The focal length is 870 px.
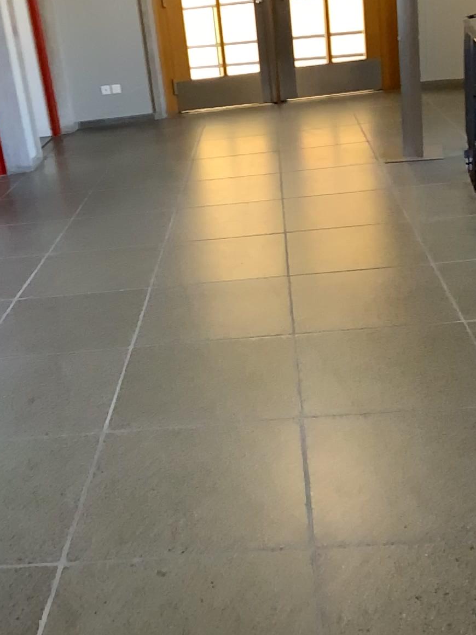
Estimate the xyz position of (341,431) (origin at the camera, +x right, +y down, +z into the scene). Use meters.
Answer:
(0.34, 0.37, 2.95)

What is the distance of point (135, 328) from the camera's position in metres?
3.87

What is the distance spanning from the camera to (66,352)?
3709mm

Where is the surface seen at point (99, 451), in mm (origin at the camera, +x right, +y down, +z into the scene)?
(-467, 448, 2981)

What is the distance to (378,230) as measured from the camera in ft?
15.6

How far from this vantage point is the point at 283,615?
221 centimetres

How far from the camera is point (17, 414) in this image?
3264 millimetres

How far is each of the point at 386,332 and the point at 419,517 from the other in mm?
1202

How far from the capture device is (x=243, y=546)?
247cm

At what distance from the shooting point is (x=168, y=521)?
8.52 feet

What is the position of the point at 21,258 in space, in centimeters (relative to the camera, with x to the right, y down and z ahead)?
(-122, -33, 489)

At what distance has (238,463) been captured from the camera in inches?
112

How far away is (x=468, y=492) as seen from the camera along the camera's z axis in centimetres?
258
